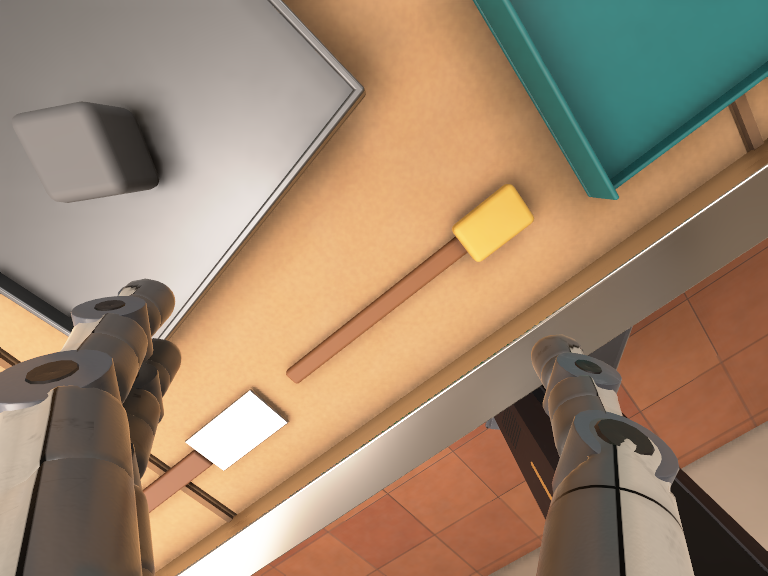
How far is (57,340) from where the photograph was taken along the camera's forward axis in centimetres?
31.8

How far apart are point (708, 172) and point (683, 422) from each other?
61.23 inches

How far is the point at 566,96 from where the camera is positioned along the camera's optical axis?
26.3 centimetres

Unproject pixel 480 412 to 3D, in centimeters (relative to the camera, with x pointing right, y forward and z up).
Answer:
(9.4, 32.8, -12.2)

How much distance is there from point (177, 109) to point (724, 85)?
41.7 cm

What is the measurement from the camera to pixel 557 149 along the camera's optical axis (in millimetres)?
279

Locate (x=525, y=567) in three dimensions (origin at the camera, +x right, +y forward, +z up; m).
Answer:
(0.652, 1.545, -1.288)

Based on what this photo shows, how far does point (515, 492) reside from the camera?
4.750 feet

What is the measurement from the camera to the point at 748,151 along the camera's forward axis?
11.42 inches

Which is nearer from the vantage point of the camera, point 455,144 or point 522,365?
point 455,144

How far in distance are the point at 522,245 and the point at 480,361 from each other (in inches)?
4.46

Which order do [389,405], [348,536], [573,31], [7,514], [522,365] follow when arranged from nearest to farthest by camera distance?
[7,514] → [573,31] → [522,365] → [389,405] → [348,536]

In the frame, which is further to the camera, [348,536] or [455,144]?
[348,536]

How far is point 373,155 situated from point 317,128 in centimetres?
5.3

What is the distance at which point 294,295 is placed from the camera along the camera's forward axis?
312 millimetres

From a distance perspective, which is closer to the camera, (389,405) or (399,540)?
(389,405)

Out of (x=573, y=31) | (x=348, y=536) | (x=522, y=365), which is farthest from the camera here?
(x=348, y=536)

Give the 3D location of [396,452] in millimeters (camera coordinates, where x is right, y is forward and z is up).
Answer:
(13, 340, -167)

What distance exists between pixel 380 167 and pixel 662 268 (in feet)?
0.834

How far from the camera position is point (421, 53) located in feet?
0.831

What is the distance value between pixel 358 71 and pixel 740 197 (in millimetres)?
319

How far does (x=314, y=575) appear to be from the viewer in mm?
1572

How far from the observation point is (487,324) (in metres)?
0.330
